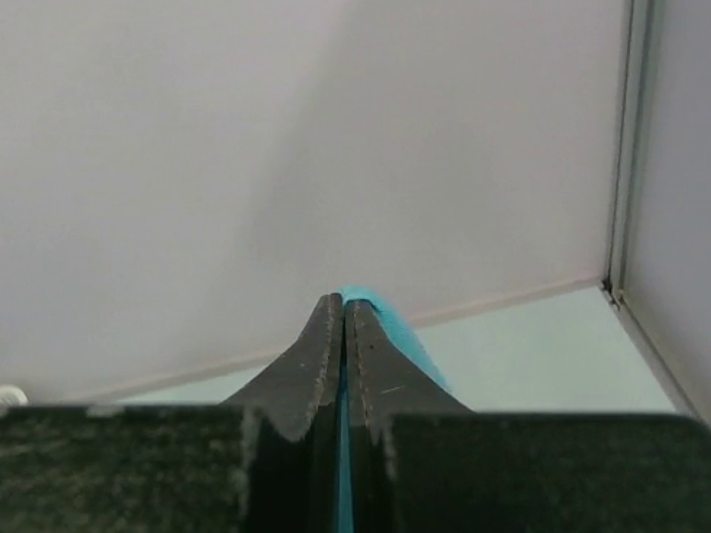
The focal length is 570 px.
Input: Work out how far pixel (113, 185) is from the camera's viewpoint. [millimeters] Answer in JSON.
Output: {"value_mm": 718}
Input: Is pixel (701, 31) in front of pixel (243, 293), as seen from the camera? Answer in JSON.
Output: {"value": true}
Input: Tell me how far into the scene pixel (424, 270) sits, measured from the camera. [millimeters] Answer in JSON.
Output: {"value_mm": 879}
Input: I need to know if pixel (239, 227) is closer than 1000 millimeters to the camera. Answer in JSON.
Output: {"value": true}
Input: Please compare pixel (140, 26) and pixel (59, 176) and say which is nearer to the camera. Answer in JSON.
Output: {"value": "pixel (140, 26)"}
